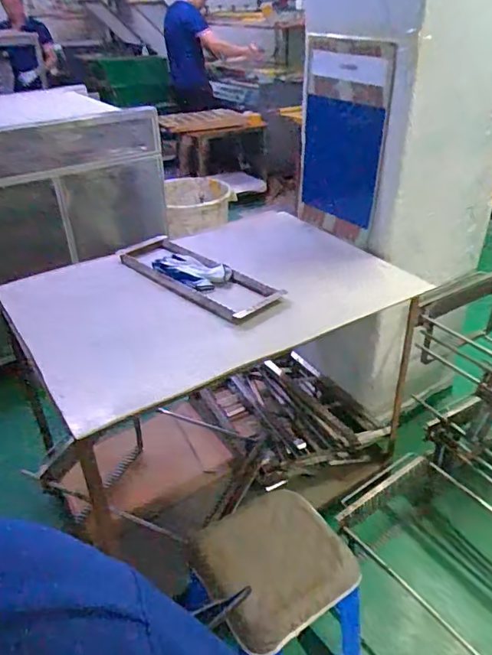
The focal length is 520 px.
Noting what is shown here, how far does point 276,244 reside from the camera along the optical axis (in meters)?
1.774

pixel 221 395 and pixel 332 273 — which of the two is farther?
pixel 221 395

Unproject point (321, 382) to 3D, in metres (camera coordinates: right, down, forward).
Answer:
(0.301, 0.221, 2.054)

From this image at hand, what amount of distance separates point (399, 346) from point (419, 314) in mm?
161

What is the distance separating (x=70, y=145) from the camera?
86.90 inches

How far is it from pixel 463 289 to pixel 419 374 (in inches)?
13.70

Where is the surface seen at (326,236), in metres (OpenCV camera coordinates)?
(0.275, -0.314, 1.770)

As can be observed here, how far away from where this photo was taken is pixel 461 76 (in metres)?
1.356

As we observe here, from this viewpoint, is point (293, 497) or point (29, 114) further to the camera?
point (29, 114)

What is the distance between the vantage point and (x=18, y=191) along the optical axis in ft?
7.763

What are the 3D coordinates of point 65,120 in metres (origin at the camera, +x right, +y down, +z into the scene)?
(-0.757, -0.869, 2.161)

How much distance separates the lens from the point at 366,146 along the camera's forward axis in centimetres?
161.2

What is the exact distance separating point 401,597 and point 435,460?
48.2 centimetres

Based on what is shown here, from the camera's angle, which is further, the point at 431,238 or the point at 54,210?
the point at 54,210

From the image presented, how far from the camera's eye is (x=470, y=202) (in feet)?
5.495

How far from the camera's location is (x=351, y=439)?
1.787 m

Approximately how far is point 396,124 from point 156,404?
0.997 metres

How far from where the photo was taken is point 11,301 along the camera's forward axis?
1517mm

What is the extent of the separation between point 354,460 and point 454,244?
815mm

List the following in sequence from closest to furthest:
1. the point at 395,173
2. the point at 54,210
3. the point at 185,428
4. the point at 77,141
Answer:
the point at 395,173, the point at 185,428, the point at 77,141, the point at 54,210

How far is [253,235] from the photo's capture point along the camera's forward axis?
1775 millimetres

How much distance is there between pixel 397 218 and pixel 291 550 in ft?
3.448

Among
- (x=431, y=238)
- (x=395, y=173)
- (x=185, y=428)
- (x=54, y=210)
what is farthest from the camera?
(x=54, y=210)
